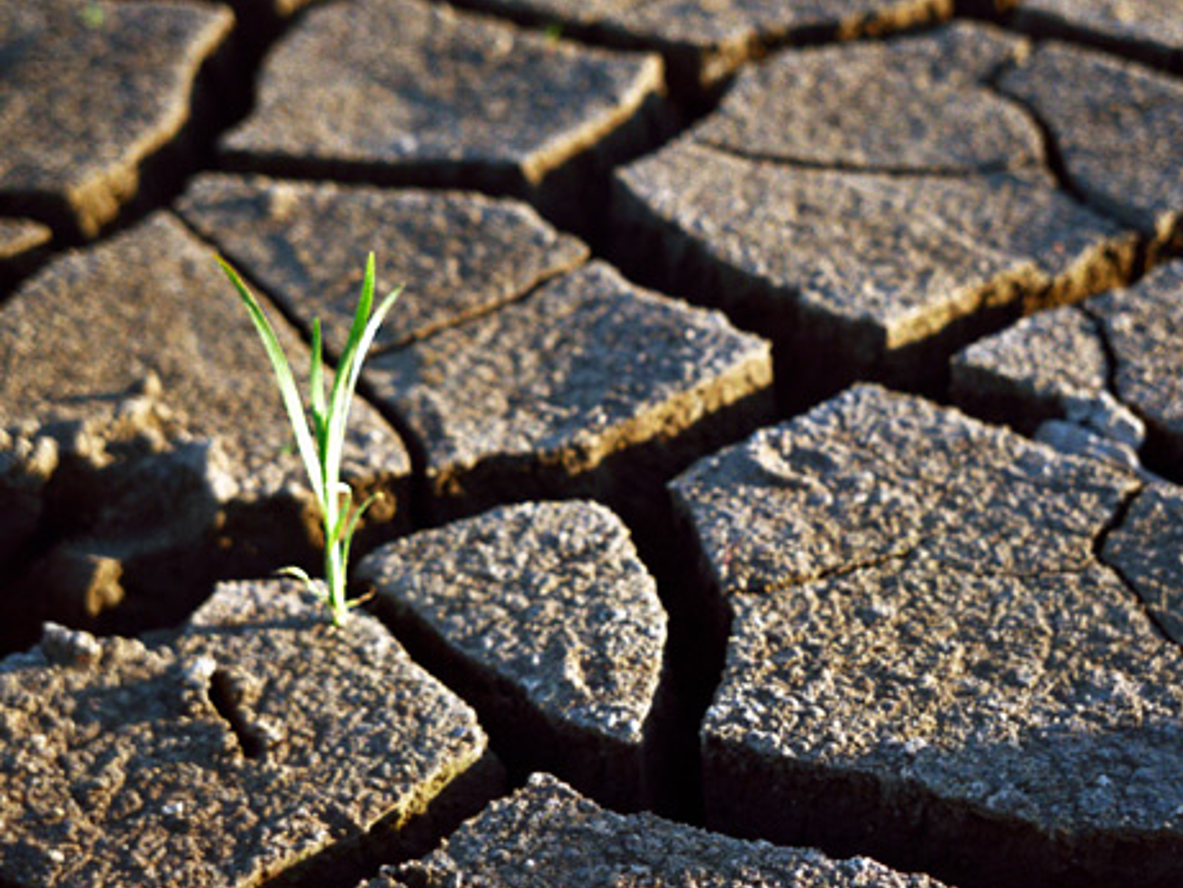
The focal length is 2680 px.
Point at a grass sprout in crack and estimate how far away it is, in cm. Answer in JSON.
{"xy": [324, 429], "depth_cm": 54.5}
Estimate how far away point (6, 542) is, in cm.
58.1
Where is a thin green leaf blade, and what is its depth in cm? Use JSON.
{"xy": [280, 381], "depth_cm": 53.2}
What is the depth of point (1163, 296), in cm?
62.6
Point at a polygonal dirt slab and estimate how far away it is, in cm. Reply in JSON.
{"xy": [496, 337], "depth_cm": 63.3}
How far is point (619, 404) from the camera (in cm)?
60.2
